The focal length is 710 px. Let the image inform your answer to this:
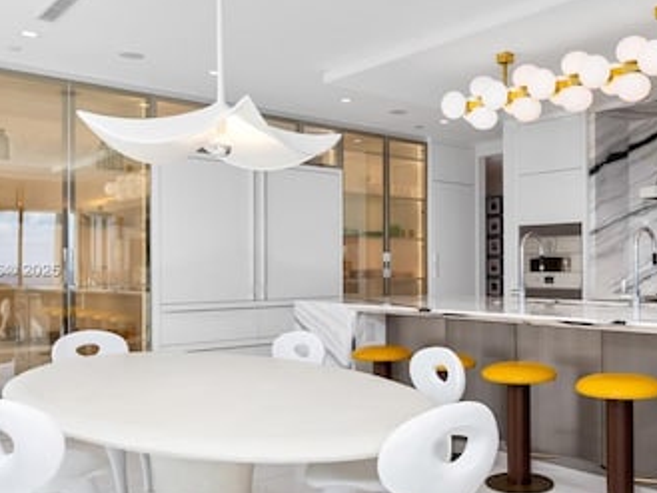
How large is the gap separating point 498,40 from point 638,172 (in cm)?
236

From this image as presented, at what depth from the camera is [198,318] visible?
19.2 ft

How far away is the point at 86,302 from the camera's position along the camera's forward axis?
548 centimetres

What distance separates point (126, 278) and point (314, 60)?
2193 mm

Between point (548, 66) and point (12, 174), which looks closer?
point (548, 66)

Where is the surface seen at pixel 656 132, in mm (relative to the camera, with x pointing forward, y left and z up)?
(5511, -2657, 933)

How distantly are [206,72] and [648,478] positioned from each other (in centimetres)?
387

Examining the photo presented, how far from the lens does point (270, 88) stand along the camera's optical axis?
18.4ft

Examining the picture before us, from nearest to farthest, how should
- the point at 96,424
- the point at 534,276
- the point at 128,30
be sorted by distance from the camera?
the point at 96,424 < the point at 128,30 < the point at 534,276

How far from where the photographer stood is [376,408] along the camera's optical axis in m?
2.07

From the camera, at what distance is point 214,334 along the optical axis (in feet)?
19.5

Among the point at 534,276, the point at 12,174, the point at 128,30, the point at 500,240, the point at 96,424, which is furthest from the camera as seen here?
the point at 500,240

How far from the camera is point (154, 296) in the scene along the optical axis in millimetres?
5678

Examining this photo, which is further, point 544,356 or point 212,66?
point 212,66

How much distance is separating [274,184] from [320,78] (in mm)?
1281

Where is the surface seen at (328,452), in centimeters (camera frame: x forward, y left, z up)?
(166, 0, -48)

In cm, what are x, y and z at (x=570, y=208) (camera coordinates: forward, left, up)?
(566, -198, 31)

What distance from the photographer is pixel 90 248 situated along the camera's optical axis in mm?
5502

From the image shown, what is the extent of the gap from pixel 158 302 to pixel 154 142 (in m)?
3.23

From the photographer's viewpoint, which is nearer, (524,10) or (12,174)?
(524,10)

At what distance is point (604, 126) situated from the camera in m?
5.55

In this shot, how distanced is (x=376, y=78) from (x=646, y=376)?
2.77m

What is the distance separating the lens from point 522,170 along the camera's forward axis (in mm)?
6046
